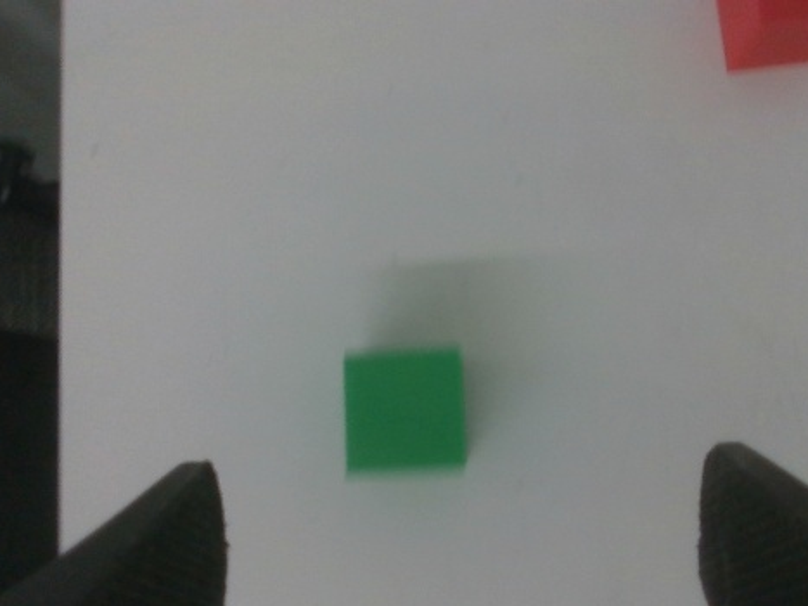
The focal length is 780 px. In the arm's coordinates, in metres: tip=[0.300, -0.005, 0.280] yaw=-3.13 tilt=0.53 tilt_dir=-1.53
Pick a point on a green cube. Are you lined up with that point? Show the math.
Green cube: at (404, 411)
Going straight down, the gripper lands at: (470, 466)
Gap right in the image ≈ -0.027 m
Gap up in the image ≈ 0.025 m
Image right, in the arm's axes = (cos(yaw), sin(yaw)) = (cos(-3.13), sin(-3.13)) = (-1.000, -0.012)
Image up, in the arm's axes = (-sin(yaw), cos(yaw)) = (0.012, -1.000)
Move = gap right × image right + gap up × image up = -0.027 × (-1.000, -0.012) + 0.025 × (0.012, -1.000) = (0.027, -0.025) m
Goal = tip + move = (0.300, -0.005) + (0.027, -0.025) = (0.327, -0.030) m
Length of the move = √(0.027² + (-0.025)²) = 0.037 m
Lined up (within 0.02 m)? 0.037 ≥ 0.02, so no
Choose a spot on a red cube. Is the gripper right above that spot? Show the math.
Red cube: at (789, 30)
Going straight down, the gripper lands at: (470, 466)
Gap right in the image ≈ 0.147 m
Gap up in the image ≈ 0.187 m
Image right, in the arm's axes = (cos(yaw), sin(yaw)) = (cos(-3.13), sin(-3.13)) = (-1.000, -0.012)
Image up, in the arm's axes = (-sin(yaw), cos(yaw)) = (0.012, -1.000)
Move = gap right × image right + gap up × image up = 0.147 × (-1.000, -0.012) + 0.187 × (0.012, -1.000) = (-0.145, -0.189) m
Goal = tip + move = (0.300, -0.005) + (-0.145, -0.189) = (0.155, -0.194) m
Length of the move = √((-0.145)² + (-0.189)²) = 0.238 m
Lined up (within 0.02 m)? 0.238 ≥ 0.02, so no
